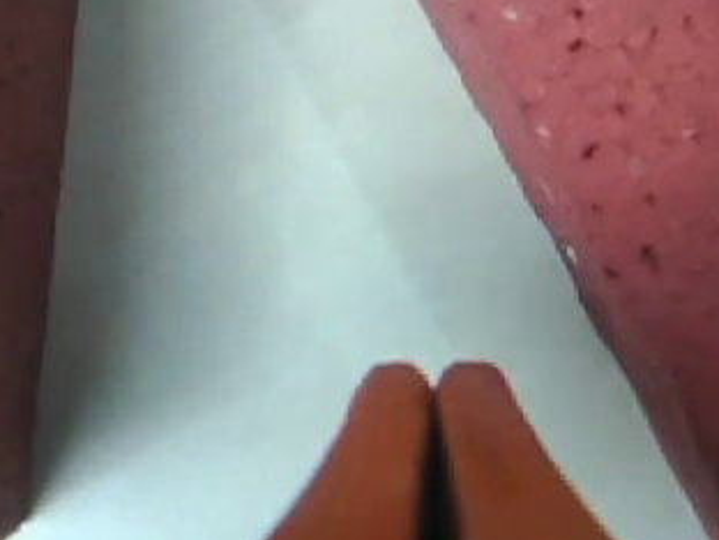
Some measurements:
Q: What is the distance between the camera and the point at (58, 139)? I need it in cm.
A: About 17 cm.
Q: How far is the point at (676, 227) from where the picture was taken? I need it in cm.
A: I'd say 12 cm.
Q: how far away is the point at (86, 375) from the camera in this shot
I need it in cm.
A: Maybe 17 cm.
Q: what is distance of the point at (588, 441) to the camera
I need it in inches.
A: Estimated at 7 in.
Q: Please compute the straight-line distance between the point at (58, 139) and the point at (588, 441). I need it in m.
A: They're about 0.09 m apart.
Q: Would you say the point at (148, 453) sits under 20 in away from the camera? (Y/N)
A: Y
